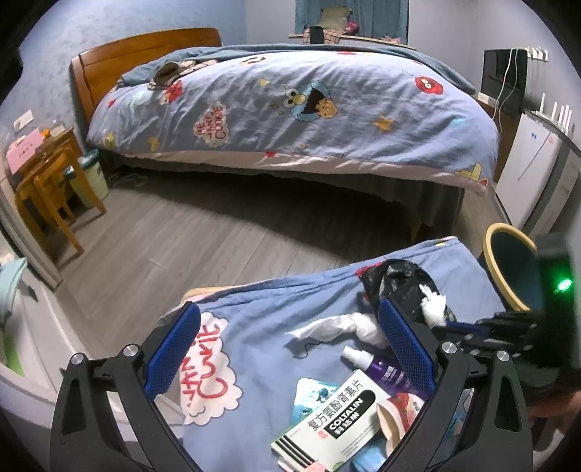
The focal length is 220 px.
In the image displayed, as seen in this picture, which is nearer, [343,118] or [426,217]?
[343,118]

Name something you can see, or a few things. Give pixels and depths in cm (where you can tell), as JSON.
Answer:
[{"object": "large bed", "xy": [290, 109], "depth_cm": 53.3}, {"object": "white appliance", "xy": [527, 163]}, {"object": "bin", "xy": [507, 261]}, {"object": "wooden table", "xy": [58, 141]}, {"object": "medicine box", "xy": [337, 416], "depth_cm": 17.2}]

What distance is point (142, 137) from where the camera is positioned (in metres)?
0.78

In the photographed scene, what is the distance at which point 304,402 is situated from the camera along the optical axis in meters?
0.20

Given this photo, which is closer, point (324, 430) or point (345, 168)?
point (324, 430)

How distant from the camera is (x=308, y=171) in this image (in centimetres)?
58.1

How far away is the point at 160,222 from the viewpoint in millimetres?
782

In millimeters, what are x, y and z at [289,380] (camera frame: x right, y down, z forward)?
(-1, 163, 224)

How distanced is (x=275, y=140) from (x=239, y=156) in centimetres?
13.7

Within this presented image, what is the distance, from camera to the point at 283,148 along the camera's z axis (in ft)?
1.92

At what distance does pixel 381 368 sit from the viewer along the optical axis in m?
0.21

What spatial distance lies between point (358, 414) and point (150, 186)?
4.027 feet

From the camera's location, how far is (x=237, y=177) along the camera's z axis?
0.95 metres

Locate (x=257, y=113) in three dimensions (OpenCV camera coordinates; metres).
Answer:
(-0.096, -0.367, 0.572)

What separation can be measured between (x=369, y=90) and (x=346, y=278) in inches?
17.93

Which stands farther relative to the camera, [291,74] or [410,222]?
[410,222]

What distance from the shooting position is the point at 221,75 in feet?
1.87

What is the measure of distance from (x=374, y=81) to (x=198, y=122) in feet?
1.88
